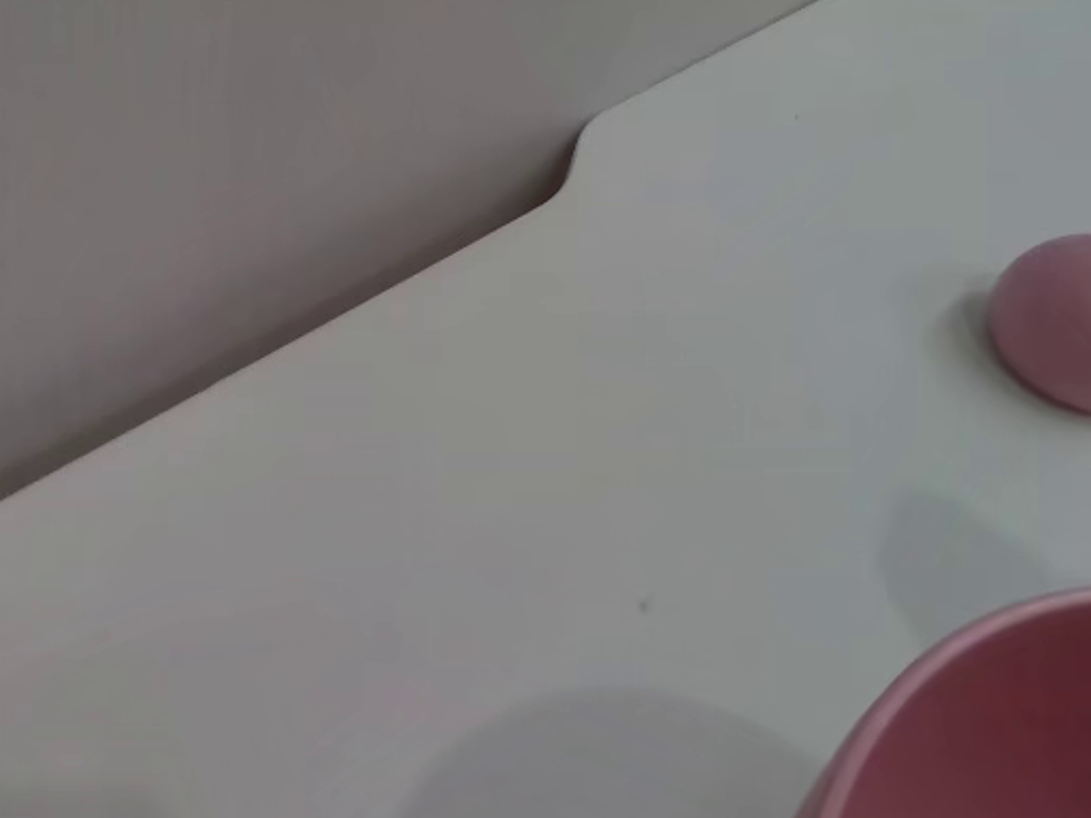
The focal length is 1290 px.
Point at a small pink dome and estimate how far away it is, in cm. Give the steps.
Position in the image: (1064, 318)
Edge pixels: (1052, 239), (1052, 403)
Span in the image = 403 - 239 = 164 px
Physical span: about 5.7 cm
Depth = focal length * physical span / span in the image = 1290 * 5.7 / 164 = 44.8 cm
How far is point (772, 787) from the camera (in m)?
0.35
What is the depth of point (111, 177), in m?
0.34
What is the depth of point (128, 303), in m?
0.38
